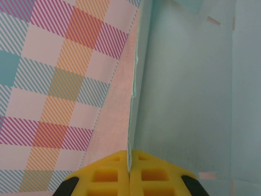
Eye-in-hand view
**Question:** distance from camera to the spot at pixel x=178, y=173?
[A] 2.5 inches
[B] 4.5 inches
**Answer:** A

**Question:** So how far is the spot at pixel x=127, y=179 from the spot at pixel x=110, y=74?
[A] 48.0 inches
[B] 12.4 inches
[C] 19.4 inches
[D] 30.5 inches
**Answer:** C

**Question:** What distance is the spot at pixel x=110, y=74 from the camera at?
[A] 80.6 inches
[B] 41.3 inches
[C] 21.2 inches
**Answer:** C

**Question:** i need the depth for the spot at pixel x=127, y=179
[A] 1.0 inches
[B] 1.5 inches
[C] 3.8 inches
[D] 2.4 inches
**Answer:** D

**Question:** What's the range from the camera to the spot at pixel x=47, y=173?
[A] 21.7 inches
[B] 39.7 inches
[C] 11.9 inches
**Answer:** A

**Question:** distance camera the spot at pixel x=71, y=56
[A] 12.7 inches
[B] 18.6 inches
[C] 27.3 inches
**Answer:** B

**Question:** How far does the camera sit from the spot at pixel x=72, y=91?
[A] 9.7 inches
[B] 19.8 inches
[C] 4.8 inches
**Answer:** B

